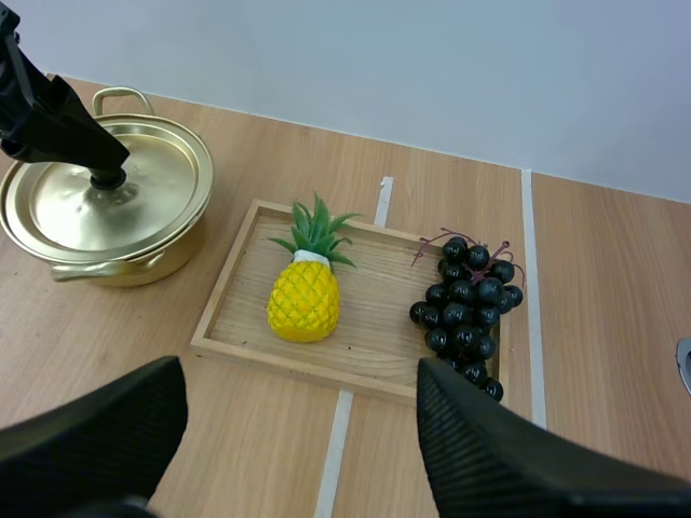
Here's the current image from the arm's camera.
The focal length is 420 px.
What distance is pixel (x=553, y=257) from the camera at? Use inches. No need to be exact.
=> 18 inches.
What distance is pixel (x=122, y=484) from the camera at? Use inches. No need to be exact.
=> 3 inches.
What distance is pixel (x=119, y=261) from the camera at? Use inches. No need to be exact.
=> 12 inches.
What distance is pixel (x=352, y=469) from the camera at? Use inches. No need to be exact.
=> 13 inches.
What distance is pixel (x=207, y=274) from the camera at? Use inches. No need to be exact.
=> 16 inches.
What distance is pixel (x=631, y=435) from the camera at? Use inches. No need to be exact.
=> 14 inches.
